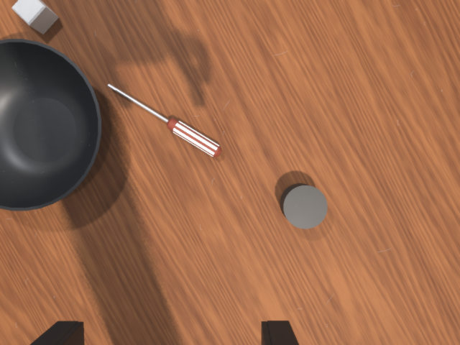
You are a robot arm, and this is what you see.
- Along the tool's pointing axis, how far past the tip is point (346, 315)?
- about 22.6 centimeters
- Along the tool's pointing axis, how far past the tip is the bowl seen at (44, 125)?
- about 23.0 centimeters
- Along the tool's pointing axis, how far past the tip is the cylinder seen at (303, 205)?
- about 20.1 centimeters
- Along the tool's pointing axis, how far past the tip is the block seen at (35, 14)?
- about 20.9 centimeters
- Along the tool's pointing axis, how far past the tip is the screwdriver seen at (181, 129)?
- about 21.8 centimeters
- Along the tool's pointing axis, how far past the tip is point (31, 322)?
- about 23.3 centimeters
